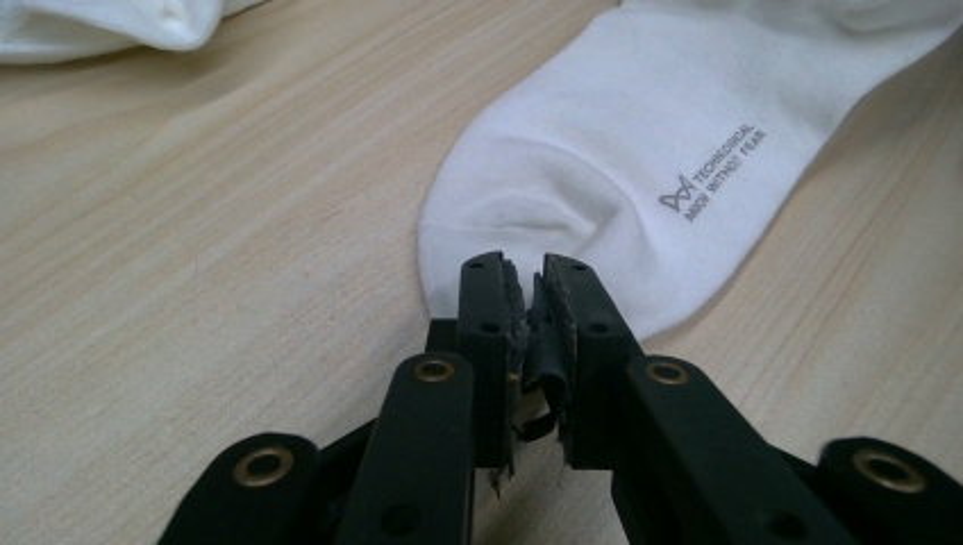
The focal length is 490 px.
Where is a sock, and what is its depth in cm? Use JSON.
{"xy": [627, 166], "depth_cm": 13.5}
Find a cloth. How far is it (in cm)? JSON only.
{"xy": [55, 30], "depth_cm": 13.1}
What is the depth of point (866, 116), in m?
0.16
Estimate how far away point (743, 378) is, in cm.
11.4
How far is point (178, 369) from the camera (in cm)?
10.5
